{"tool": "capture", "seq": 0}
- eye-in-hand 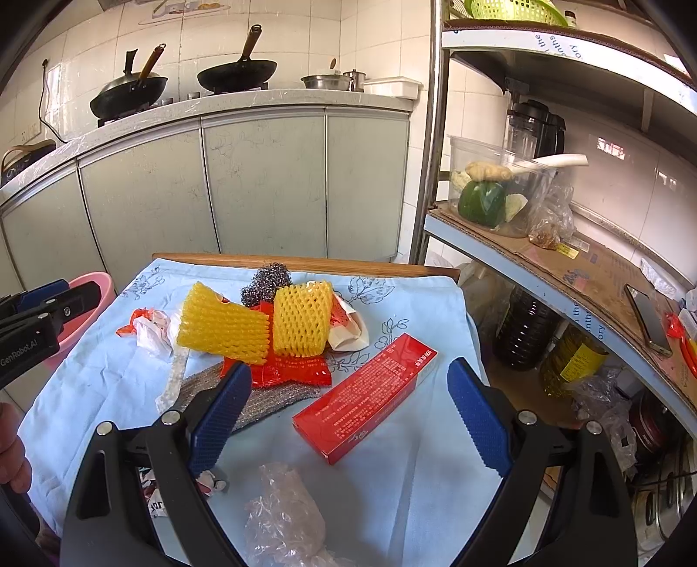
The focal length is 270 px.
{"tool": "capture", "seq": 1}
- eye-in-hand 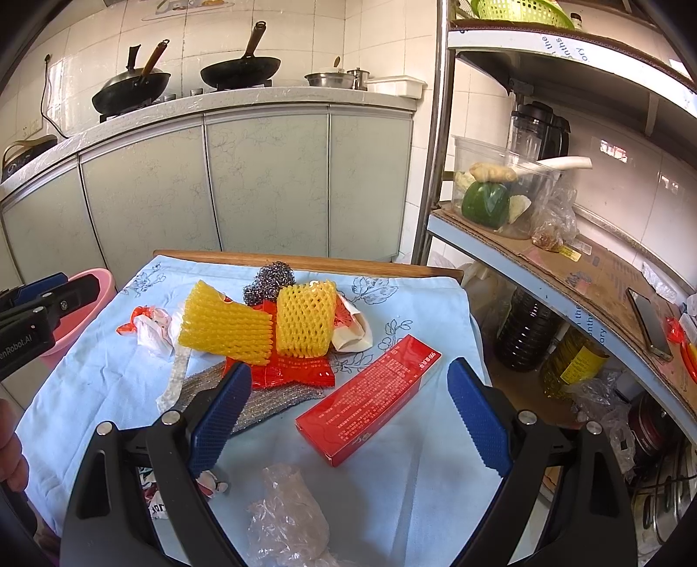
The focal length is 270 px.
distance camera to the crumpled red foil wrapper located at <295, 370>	22 cm
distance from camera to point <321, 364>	23 cm
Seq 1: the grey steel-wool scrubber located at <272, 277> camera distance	29 cm
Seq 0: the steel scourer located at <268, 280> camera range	29 cm
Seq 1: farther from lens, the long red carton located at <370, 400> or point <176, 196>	point <176, 196>
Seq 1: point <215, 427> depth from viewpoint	7 cm
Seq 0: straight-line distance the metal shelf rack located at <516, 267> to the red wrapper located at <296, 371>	38 cm
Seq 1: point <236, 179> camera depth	70 cm
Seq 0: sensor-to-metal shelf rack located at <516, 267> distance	38 cm
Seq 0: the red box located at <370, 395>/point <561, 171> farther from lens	point <561, 171>
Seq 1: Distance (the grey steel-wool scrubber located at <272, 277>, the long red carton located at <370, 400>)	17 cm
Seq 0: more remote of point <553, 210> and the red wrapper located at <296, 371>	point <553, 210>
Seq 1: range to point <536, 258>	37 cm
